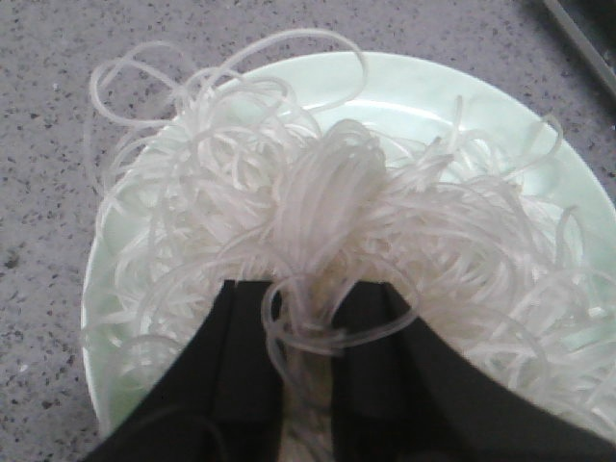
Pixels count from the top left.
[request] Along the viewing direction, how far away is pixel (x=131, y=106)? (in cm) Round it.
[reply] Approx. 21 centimetres
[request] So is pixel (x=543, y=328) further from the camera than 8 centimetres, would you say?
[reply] Yes
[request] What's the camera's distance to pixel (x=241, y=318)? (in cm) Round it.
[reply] Approx. 10 centimetres
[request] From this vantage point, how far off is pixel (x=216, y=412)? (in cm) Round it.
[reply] Approx. 7 centimetres
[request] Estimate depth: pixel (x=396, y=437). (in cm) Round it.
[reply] Approx. 8 centimetres
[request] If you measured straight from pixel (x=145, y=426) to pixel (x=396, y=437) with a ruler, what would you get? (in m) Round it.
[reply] Approx. 0.04 metres
